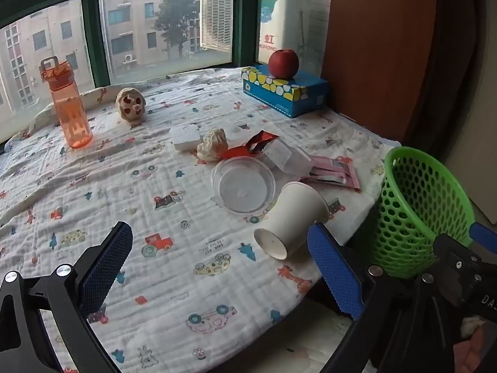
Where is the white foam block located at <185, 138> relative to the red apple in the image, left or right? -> left
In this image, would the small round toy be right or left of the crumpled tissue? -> left
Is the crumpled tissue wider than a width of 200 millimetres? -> no
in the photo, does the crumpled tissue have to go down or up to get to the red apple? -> up
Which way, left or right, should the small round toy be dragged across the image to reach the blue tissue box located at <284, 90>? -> right
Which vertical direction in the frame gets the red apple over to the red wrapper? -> down
